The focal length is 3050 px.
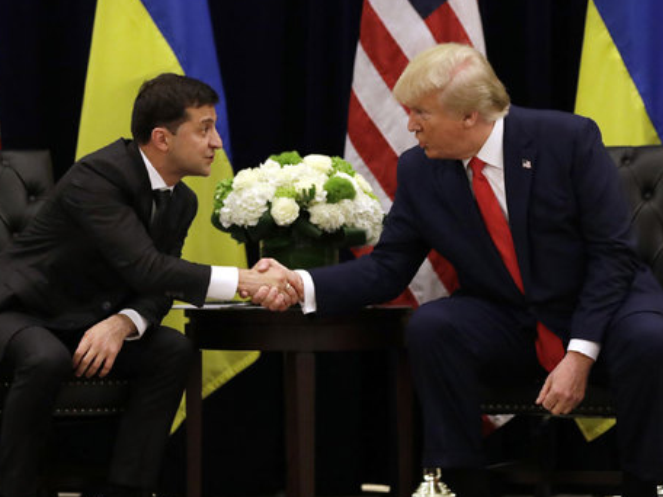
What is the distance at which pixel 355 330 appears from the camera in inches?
308

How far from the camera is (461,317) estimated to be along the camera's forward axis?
7394 mm

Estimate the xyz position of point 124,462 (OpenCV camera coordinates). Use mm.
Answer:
(-506, 524, 7448)

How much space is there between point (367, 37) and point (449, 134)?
2.32m

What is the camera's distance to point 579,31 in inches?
407

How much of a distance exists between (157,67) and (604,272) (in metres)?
2.71

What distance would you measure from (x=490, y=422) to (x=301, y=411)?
81.6 inches

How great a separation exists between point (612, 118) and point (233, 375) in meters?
1.46

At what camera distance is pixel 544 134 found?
7.53m

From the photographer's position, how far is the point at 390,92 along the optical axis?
9682 mm

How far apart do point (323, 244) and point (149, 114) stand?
0.74 meters

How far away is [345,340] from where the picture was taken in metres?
7.78

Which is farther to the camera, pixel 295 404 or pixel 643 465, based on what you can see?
pixel 295 404

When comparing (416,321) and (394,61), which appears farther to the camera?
(394,61)

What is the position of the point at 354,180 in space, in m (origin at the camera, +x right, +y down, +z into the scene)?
(0.06, -0.18, 8.20)

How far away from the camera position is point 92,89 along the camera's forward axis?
9581 millimetres

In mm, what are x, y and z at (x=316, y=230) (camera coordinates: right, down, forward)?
(-40, -48, 8032)

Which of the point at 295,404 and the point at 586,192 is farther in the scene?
the point at 295,404

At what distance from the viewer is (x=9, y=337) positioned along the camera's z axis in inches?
289

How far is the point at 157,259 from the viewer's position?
7.50 m

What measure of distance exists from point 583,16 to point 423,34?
87 cm
